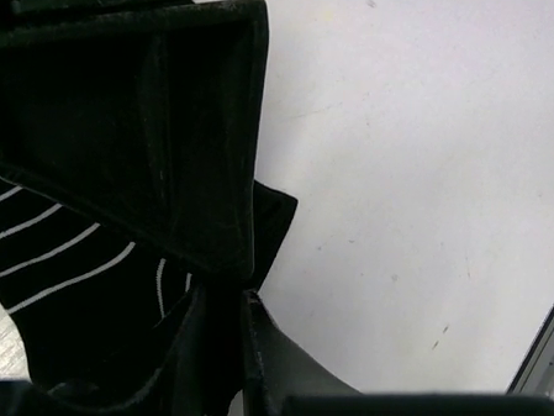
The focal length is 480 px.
[request] So which is further, the spot at [385, 101] or the spot at [154, 49]? Answer in a sentence.
[reply] The spot at [385, 101] is deeper.
[request] Which is further off, the spot at [27, 182] or the spot at [268, 384]? Tell me briefly.
[reply] The spot at [27, 182].
[request] Along the viewing direction, how far away is the spot at [349, 100]? Use centimeters. Answer in a sentence.
[reply] It's roughly 19.8 centimetres from the lens.
[request] From the camera, how far is the spot at [489, 145]? Use centimeters. Tell me briefly.
[reply] Looks like 21.4 centimetres.
[request] Can you measure the spot at [385, 101] to the spot at [268, 384]? Use centimeters. Answer in a sentence.
[reply] They're about 15.3 centimetres apart.
[request] The spot at [464, 147] is how far from the camera? Use centimeters. Answer in a sentence.
[reply] Its depth is about 20.9 centimetres.
